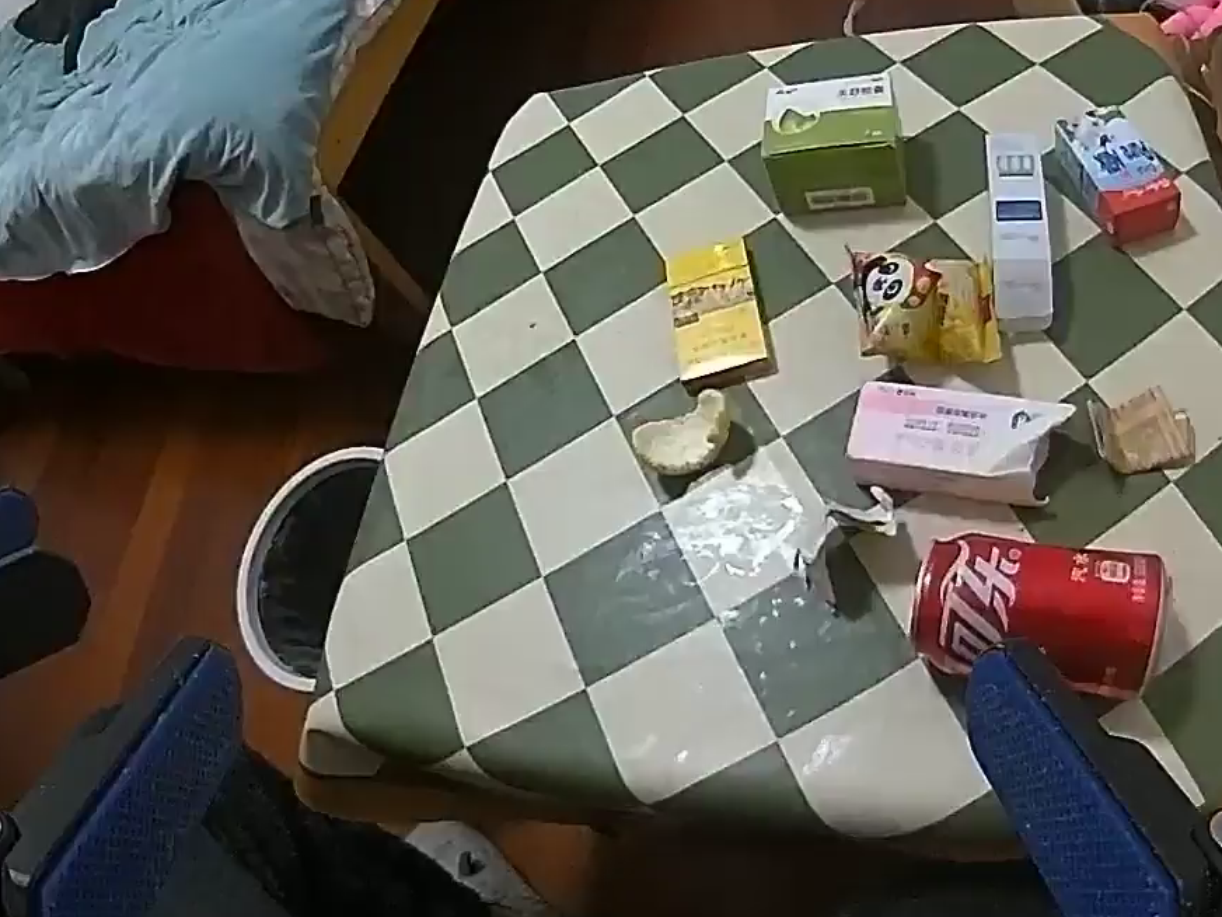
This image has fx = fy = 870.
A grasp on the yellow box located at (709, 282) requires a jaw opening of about five centimetres.
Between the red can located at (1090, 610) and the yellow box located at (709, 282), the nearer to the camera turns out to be the red can.
